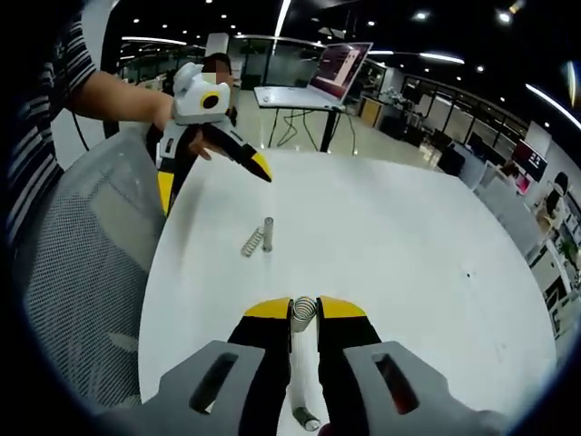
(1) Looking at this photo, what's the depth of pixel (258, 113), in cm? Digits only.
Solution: 337.2
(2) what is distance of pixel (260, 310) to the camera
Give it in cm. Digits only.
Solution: 9.1
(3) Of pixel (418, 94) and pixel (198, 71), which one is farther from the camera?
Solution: pixel (418, 94)
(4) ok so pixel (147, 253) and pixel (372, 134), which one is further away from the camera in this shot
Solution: pixel (372, 134)
